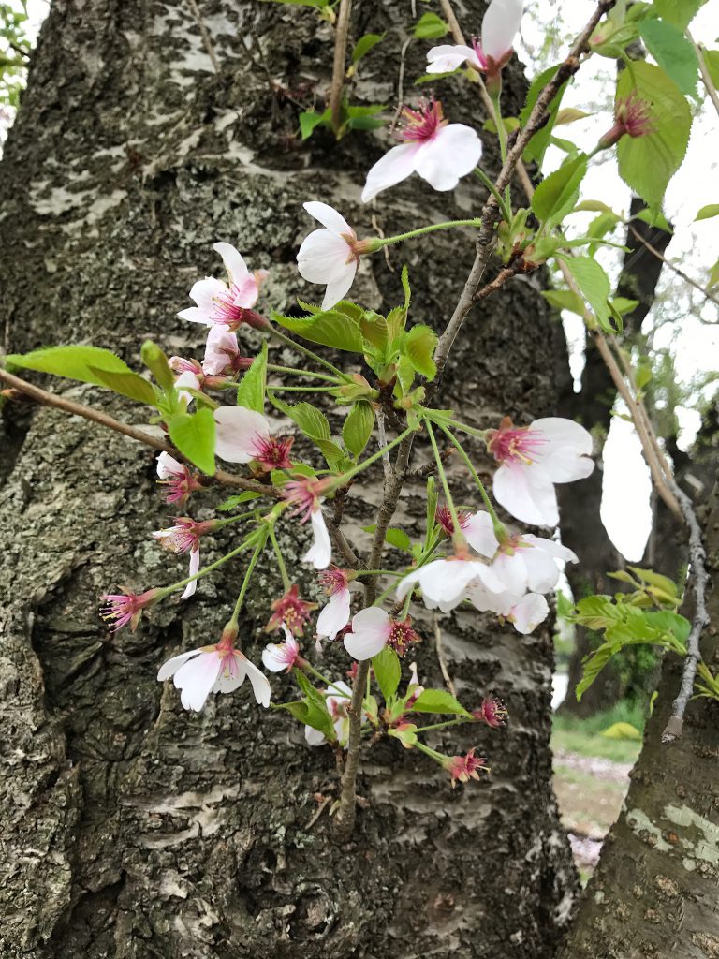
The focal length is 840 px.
(1) What's the end-to-end length of the thin flower stem @ (445, 483)? Tell me briefly.
Solution: Best guess, 3.4cm.
(2) How wide must the gripper open to fit around the blossom facing camera @ (427, 152)? Tell me briefly.
Solution: Best guess: 3.1cm.
(3) How far does the camera sit from the thin flower stem @ (445, 483)? Tell me briefly.
Solution: Close to 21.3cm.
(4) Tell me the actual length of the white petal @ (448, 156). Tell me briefly.
Solution: Maybe 1.7cm.
(5) Find the true width of the white petal @ (448, 156). Tell me briefly.
Solution: Around 1.2cm, I'd say.
